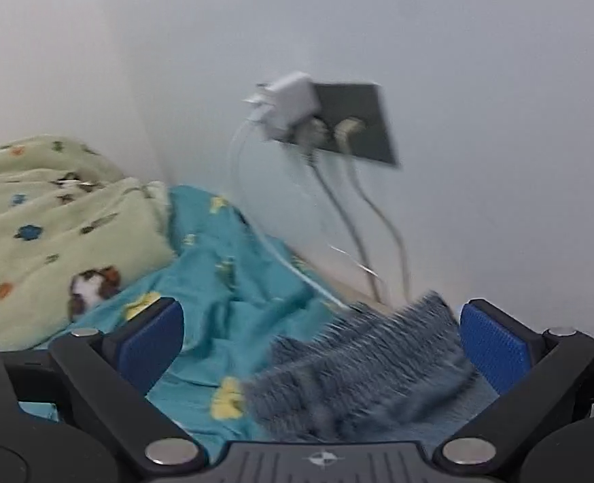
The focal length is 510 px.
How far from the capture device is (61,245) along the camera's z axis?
0.821 meters

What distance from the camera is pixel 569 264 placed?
14.18 inches

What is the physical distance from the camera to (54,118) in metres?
1.284

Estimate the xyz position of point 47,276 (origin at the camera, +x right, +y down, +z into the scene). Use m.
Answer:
(-0.399, 0.065, 0.743)

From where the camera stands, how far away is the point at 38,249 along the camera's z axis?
0.828 metres

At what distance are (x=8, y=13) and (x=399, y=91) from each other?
1.239 m

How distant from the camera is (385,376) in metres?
0.336

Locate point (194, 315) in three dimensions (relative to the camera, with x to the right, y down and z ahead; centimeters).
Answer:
(-13.1, 9.5, 63.2)

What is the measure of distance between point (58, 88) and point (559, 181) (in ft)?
4.362

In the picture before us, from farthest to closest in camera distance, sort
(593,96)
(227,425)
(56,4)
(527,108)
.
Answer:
(56,4)
(227,425)
(527,108)
(593,96)

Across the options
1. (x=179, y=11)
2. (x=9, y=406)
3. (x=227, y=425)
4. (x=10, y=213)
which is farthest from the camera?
(x=10, y=213)

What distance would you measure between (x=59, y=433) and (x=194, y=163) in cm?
111.9

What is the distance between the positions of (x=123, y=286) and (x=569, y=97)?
2.070 feet

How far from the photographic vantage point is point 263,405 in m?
0.317

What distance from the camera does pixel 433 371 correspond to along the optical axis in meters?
0.342

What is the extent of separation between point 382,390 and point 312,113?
0.325 meters

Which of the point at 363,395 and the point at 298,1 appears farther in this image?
the point at 298,1

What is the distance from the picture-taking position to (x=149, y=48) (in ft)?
3.347

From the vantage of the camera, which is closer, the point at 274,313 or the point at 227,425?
the point at 227,425

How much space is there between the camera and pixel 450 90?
1.230 feet

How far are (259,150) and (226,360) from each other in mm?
352

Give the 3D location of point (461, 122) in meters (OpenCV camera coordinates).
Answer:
(0.132, -0.094, 0.384)

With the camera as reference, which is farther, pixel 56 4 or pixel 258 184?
pixel 56 4
